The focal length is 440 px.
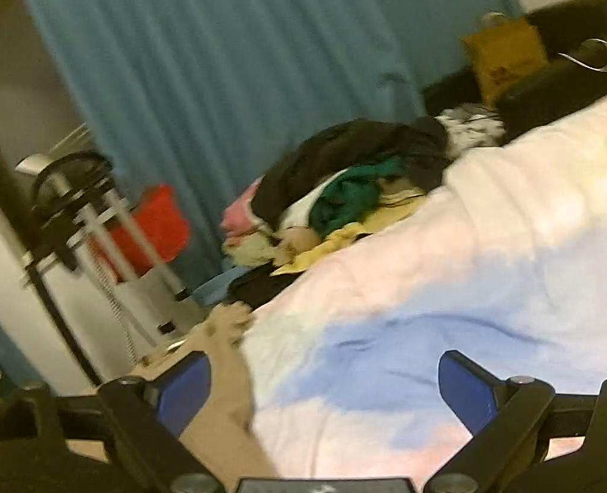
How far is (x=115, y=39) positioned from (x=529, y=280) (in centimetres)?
153.6

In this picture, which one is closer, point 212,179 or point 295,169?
point 295,169

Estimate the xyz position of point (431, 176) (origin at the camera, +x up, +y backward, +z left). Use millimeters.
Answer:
(185, -1132, -335)

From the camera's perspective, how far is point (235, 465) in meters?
0.379

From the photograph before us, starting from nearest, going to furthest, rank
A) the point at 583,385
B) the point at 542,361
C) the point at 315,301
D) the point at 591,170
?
the point at 583,385
the point at 542,361
the point at 591,170
the point at 315,301

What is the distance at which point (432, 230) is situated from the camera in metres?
0.567

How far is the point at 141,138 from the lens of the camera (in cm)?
149.2

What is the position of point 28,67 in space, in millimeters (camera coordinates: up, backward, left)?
(772, -1535, 1190)

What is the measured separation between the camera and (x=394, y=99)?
1.548 meters

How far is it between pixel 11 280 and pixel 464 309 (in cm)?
188.1

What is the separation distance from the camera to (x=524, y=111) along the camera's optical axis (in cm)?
95.5

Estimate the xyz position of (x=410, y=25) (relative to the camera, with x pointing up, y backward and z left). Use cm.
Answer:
(86.0, -154.1, -40.4)

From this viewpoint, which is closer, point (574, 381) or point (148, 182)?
point (574, 381)

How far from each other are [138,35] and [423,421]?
1568mm

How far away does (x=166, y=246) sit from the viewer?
4.185 ft

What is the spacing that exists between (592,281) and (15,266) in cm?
197.9

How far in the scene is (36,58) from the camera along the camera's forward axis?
153.1 cm

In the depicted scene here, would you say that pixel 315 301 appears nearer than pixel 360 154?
Yes

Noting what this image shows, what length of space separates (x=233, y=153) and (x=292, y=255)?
0.529m

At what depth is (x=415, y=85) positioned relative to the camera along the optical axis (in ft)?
5.020

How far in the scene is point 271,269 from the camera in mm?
1301

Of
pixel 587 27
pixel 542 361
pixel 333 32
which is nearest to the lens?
pixel 542 361

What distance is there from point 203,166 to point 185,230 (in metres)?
0.387
